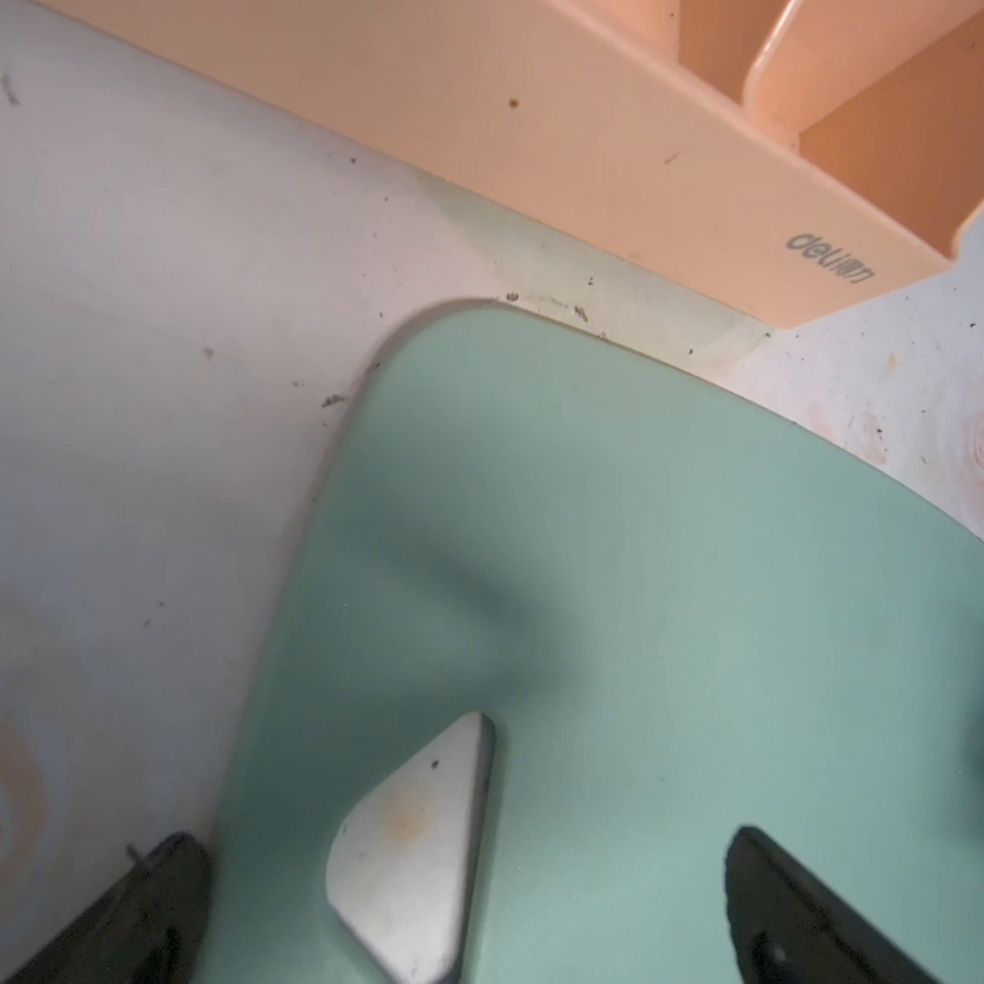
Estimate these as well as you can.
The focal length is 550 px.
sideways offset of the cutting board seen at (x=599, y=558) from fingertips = Right: 1.3 inches
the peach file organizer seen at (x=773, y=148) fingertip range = 4.9 inches
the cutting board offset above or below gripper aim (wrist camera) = Up: 0.6 inches
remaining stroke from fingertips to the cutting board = 2.2 inches
